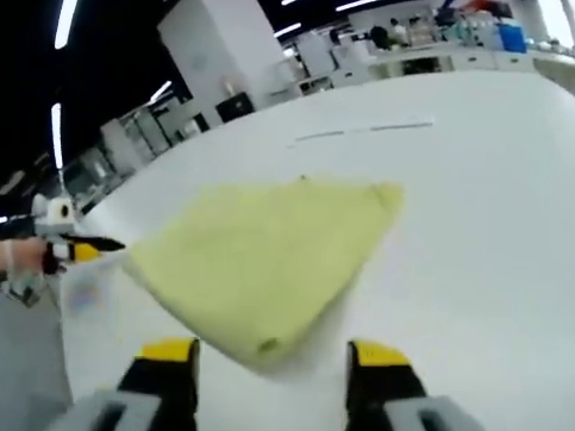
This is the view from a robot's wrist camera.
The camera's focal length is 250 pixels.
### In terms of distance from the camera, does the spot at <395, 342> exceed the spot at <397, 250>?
no

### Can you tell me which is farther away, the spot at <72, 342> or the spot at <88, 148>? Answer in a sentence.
Of the spot at <72, 342> and the spot at <88, 148>, the one farther from the camera is the spot at <88, 148>.

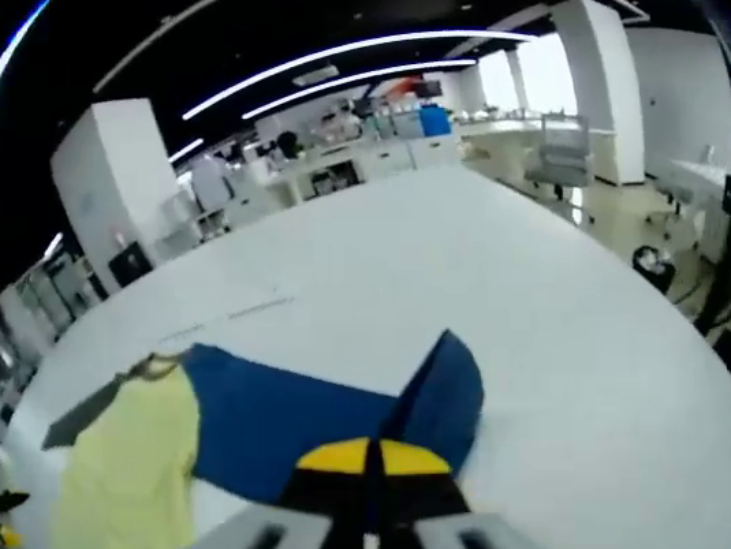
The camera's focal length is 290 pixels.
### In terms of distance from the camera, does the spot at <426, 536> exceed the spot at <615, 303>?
no

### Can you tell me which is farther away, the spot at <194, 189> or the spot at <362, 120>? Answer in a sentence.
Of the spot at <194, 189> and the spot at <362, 120>, the one farther from the camera is the spot at <362, 120>.

